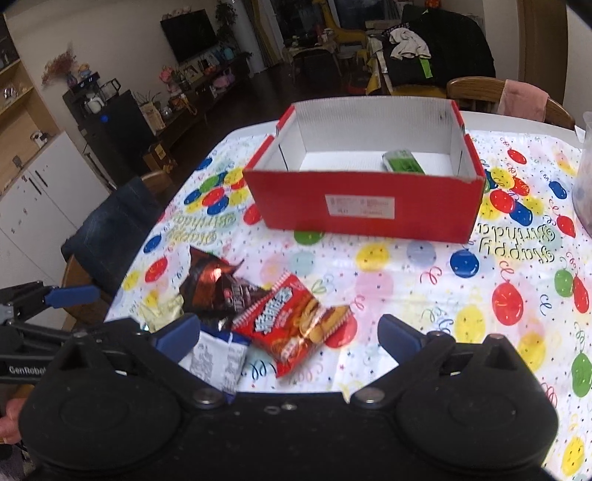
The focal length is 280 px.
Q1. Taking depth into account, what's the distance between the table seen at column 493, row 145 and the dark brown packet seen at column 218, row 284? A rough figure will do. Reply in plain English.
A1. Taking depth into account, the table seen at column 493, row 145 and the dark brown packet seen at column 218, row 284 are 540mm apart.

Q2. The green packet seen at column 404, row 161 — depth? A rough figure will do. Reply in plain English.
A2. The camera sees the green packet seen at column 404, row 161 at a depth of 374mm.

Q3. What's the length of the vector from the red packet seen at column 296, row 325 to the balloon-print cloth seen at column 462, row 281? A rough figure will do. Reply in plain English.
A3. The balloon-print cloth seen at column 462, row 281 lies at a distance from the red packet seen at column 296, row 325 of about 194mm.

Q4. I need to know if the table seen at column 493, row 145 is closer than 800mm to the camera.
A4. yes

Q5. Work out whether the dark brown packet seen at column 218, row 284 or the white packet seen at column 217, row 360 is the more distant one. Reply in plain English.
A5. Of the dark brown packet seen at column 218, row 284 and the white packet seen at column 217, row 360, the one sitting further away is the dark brown packet.

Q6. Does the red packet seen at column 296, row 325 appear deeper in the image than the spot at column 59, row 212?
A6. no

